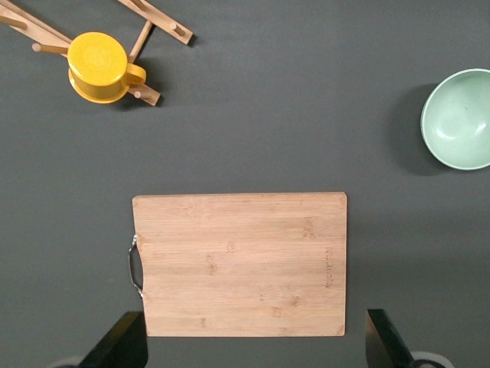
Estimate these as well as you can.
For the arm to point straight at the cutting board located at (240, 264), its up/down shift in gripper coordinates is 9.1 cm down.
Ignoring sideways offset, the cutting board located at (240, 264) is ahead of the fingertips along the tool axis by 43.3 cm.
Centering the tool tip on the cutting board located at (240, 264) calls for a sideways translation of 5.5 cm left.
